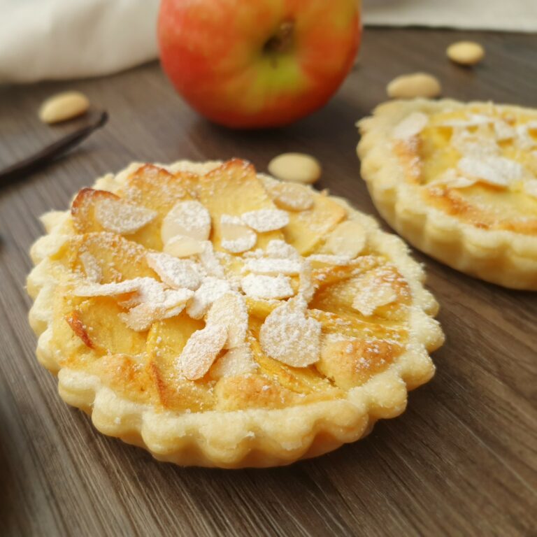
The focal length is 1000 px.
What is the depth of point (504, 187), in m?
0.30
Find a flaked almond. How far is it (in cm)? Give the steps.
Pixel: (291, 335)
Edge pixels: (277, 307), (305, 366)
Size in pixels = √((305 − 277)² + (366 − 307)²) = 65 px
True size ≈ 1.6 cm
Depth = focal length × true size ÷ size in pixels = 1000 × 1.6 ÷ 65 = 24.6 cm
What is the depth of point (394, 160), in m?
0.31
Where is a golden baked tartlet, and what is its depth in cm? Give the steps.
Pixel: (228, 314)
Edge pixels: (28, 280), (438, 346)
Size in pixels = √((438 − 28)² + (346 − 280)²) = 415 px
True size ≈ 10.4 cm
Depth = focal length × true size ÷ size in pixels = 1000 × 10.4 ÷ 415 = 25.1 cm
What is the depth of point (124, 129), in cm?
37.8
